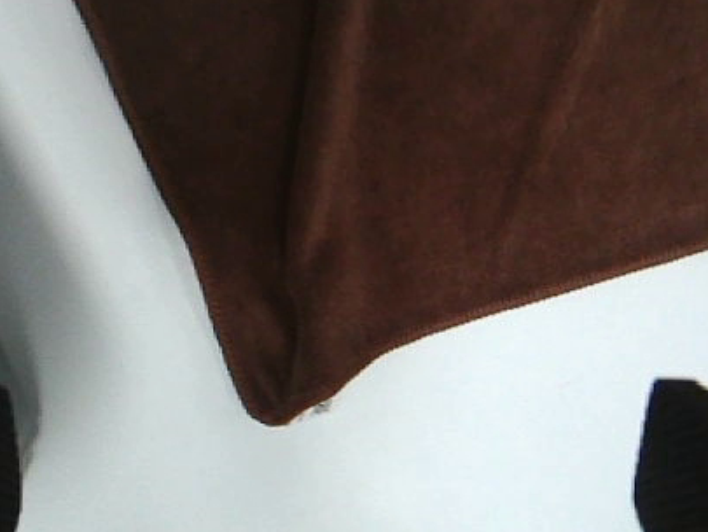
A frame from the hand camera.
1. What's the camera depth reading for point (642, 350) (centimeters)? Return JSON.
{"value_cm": 36.5}
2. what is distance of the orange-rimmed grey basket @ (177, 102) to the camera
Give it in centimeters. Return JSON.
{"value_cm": null}
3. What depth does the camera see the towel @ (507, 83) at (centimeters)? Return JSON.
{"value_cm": 33.4}
